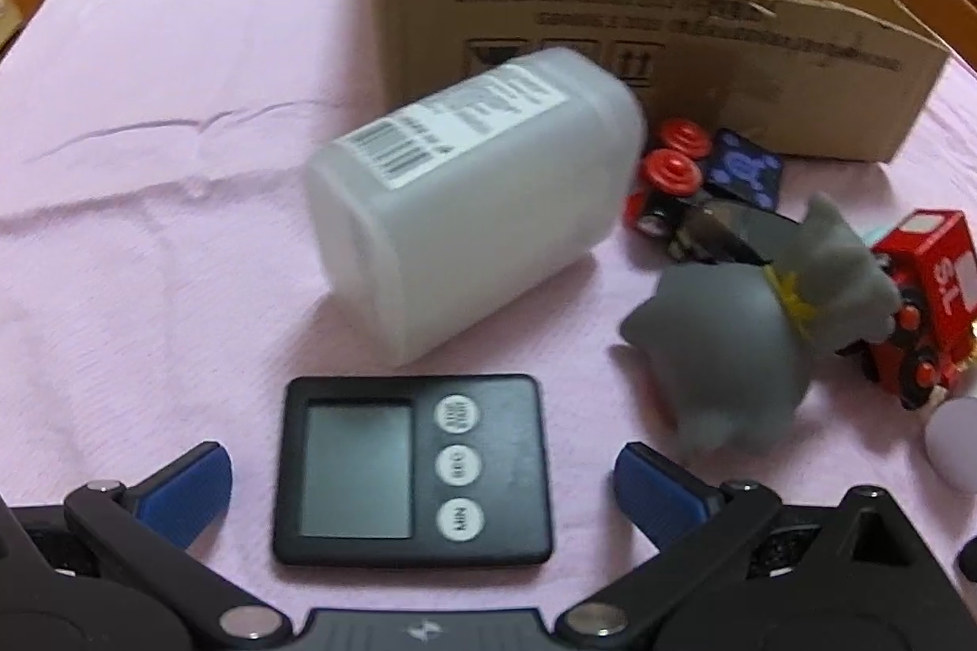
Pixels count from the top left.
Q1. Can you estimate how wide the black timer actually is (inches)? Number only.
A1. 2.7

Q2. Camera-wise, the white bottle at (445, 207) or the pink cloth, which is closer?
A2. white bottle

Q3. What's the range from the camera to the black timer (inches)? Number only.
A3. 5.6

